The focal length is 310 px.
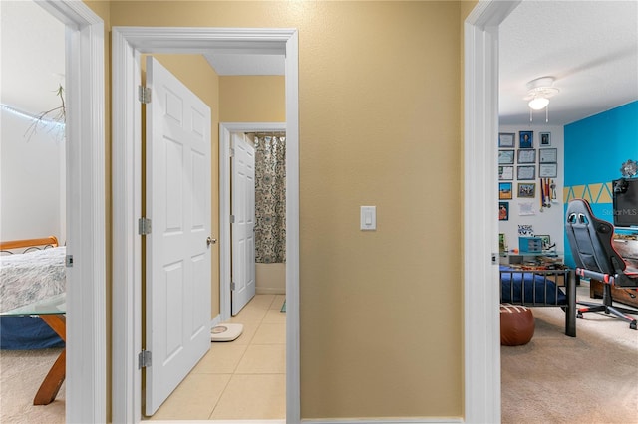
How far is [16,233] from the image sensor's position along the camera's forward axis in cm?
422

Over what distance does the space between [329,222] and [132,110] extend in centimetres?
116

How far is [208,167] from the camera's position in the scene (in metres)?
2.50

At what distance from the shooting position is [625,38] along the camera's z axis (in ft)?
8.50

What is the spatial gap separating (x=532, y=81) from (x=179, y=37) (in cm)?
370

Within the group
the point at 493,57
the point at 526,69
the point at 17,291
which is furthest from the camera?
the point at 526,69

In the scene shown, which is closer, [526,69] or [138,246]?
[138,246]

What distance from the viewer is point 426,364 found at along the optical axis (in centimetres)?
156

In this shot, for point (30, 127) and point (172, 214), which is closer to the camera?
point (172, 214)

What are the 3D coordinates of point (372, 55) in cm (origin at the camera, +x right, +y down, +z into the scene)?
(27, -80, 157)

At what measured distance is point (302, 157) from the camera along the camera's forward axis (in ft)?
5.12

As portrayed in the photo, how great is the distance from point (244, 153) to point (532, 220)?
477 cm

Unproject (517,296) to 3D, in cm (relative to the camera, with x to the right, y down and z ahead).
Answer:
(182, 77, 281)

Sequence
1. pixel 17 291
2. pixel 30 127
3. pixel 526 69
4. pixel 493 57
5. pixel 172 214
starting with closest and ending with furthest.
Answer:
pixel 493 57 → pixel 172 214 → pixel 17 291 → pixel 526 69 → pixel 30 127

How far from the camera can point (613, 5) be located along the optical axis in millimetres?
2168

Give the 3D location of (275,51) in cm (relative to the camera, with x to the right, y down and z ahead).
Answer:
(-23, -85, 162)

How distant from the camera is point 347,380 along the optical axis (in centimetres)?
156

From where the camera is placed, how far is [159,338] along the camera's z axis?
5.81 ft

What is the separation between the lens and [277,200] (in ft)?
14.8

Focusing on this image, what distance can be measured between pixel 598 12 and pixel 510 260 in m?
2.14

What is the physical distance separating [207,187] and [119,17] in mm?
1211

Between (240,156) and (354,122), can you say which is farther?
(240,156)

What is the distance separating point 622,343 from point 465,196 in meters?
2.60
